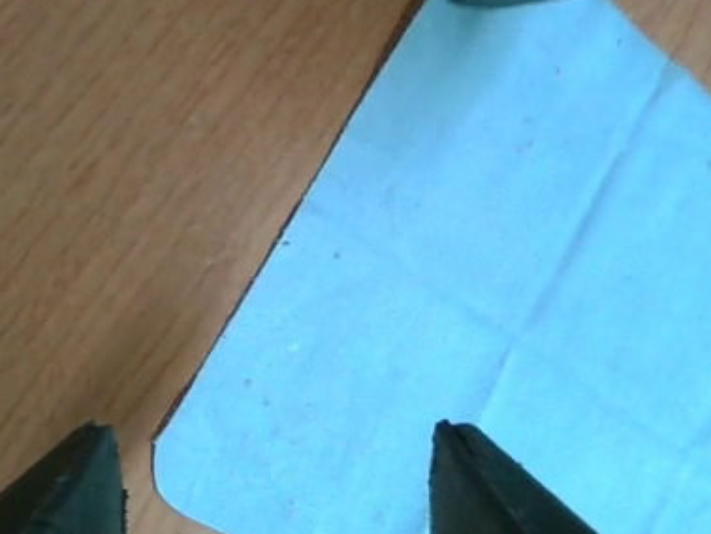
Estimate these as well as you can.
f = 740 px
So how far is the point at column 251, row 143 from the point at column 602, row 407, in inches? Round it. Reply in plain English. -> Around 4in, point to point.
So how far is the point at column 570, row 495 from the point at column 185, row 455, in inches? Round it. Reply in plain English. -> Around 3in, point to point.
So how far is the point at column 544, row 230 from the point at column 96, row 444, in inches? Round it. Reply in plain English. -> Around 4in, point to point.
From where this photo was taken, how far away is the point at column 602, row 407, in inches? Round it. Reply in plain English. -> Close to 7in.
